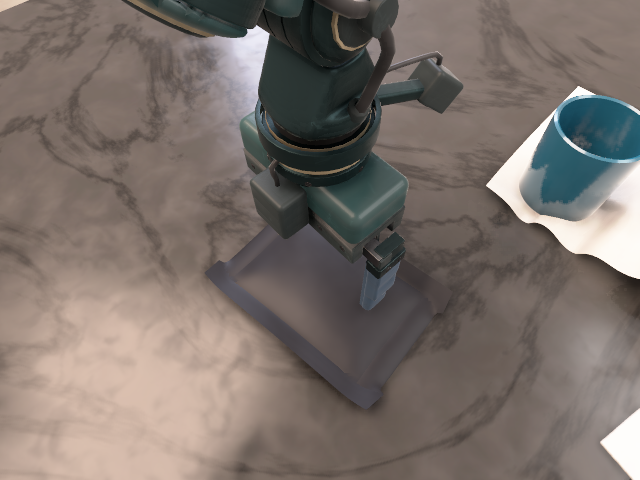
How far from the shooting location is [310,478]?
0.306 metres

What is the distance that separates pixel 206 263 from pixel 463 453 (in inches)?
10.47

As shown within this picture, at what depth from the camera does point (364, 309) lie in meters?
0.359

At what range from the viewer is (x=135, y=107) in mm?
509

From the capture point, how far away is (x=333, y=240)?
268 millimetres

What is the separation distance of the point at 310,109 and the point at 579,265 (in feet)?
1.047

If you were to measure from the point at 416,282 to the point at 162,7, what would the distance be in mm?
306

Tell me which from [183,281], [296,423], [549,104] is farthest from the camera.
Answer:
[549,104]

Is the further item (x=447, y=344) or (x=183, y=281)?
(x=183, y=281)

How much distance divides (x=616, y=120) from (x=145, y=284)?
1.475 ft

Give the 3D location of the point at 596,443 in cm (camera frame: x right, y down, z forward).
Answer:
(20.5, 15.1, 31.3)

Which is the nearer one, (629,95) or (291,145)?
(291,145)

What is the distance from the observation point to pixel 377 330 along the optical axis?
35.3 cm

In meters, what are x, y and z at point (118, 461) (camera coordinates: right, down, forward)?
(-0.149, 0.164, 0.314)

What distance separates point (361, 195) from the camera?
239 millimetres

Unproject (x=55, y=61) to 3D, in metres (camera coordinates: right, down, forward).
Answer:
(-0.348, -0.235, 0.557)

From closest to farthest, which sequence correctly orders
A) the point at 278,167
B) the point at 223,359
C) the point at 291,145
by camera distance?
the point at 291,145
the point at 278,167
the point at 223,359

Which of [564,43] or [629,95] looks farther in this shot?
[564,43]

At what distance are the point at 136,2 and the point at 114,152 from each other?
0.394 meters

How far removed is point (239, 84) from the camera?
0.526 meters

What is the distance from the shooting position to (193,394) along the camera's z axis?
0.338m

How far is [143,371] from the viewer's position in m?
0.348

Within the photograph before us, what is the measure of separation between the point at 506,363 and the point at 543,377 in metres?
0.029
